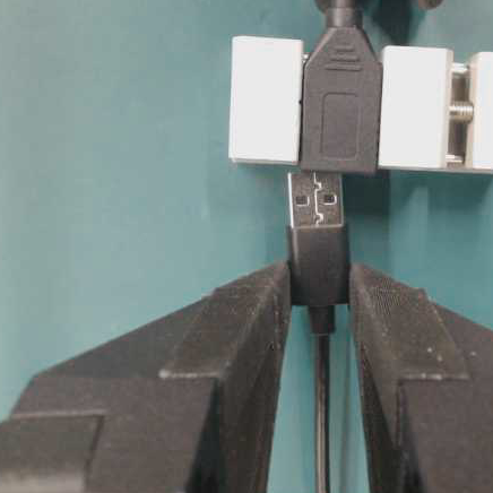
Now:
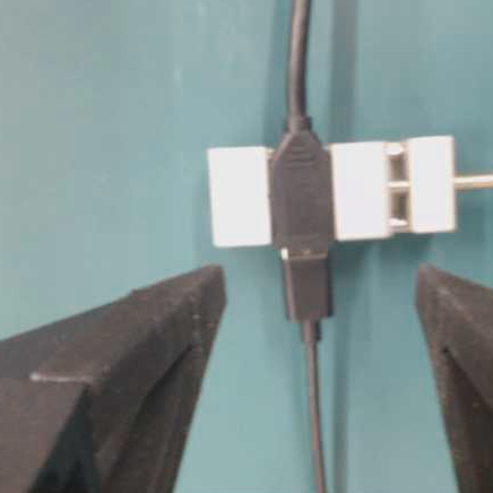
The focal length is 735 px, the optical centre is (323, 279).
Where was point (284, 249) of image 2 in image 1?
moved
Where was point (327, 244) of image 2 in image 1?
moved
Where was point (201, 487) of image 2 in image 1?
out of view
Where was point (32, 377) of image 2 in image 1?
on the gripper
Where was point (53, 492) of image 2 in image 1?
on the gripper
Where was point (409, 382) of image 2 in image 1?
out of view
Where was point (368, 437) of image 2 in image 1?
out of view
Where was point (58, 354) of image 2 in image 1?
on the gripper
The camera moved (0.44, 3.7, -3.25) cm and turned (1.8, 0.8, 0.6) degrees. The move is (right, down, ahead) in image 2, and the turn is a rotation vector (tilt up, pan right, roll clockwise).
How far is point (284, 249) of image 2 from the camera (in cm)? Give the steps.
In image 1: it moved, so can't triangulate
Depth ≈ 18.1 cm
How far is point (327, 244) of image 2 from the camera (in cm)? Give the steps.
In image 1: it moved, so can't triangulate
Depth ≈ 18.1 cm
